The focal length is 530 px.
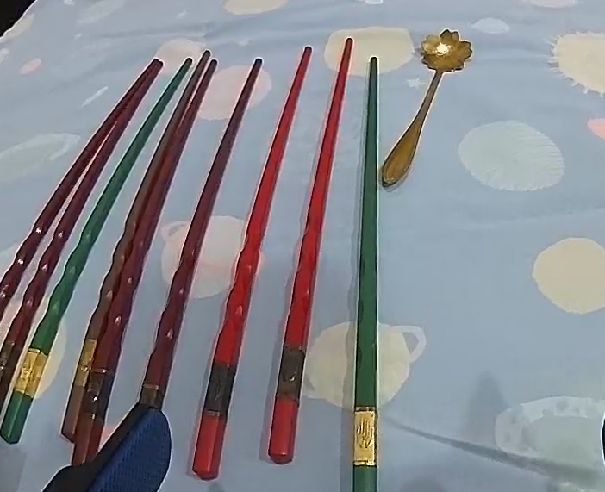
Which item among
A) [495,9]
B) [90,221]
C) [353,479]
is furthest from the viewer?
[495,9]

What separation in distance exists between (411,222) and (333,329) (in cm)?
5.7

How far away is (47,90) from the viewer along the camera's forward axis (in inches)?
13.34

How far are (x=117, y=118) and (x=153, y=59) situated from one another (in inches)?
2.36

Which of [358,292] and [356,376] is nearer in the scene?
[356,376]

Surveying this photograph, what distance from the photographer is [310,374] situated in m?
0.18

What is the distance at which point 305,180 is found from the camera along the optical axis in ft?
0.78

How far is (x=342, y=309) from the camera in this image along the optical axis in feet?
0.64

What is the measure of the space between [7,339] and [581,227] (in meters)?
0.25

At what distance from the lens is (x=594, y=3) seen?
0.31m

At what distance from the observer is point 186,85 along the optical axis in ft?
0.98

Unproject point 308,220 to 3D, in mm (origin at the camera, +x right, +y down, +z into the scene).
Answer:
(2, -11, 221)

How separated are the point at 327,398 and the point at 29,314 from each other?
0.459 feet

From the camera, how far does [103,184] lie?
26.1cm

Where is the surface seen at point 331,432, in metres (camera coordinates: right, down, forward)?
(0.008, 0.060, 0.167)

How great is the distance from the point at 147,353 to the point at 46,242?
93 millimetres

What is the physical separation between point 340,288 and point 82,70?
0.27 m

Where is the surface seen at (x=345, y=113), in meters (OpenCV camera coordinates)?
(0.020, -0.067, 0.264)

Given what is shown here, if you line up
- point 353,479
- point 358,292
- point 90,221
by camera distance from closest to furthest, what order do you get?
point 353,479, point 358,292, point 90,221

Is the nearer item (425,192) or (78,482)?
(78,482)

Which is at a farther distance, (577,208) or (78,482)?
(577,208)

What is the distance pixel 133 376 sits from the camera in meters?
0.19

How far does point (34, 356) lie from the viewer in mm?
202
